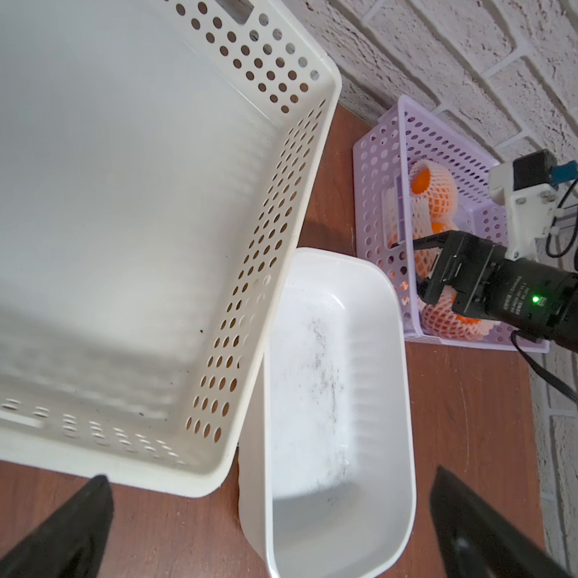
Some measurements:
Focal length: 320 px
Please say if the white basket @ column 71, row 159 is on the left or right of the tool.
left
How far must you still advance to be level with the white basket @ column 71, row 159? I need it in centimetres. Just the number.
19.6
